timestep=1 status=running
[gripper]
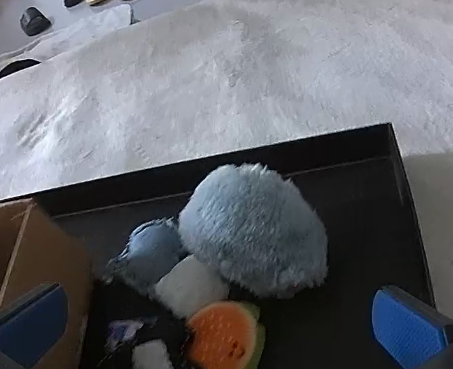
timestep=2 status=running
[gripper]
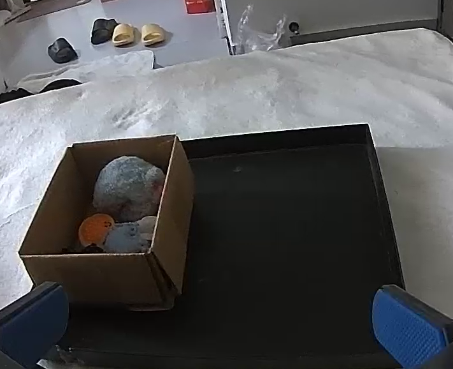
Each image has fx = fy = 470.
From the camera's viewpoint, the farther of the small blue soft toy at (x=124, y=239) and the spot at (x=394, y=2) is the spot at (x=394, y=2).
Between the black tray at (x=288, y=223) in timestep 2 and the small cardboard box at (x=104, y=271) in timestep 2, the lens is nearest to the small cardboard box.
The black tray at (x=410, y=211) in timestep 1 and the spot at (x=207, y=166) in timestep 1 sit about 14.8 centimeters from each other.
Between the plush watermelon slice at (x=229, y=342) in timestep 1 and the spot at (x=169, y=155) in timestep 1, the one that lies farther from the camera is the spot at (x=169, y=155) in timestep 1.
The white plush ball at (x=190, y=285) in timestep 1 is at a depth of 28.0 centimeters.
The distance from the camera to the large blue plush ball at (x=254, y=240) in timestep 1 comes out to 24.6 centimeters.
